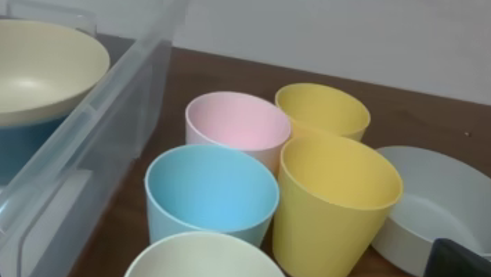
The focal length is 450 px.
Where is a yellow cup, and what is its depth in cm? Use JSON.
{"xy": [340, 183], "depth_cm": 32.2}
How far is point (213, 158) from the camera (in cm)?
28.8
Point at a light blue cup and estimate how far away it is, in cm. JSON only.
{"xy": [212, 186], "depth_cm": 29.6}
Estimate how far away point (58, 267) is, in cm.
26.3
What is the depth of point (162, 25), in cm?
32.3
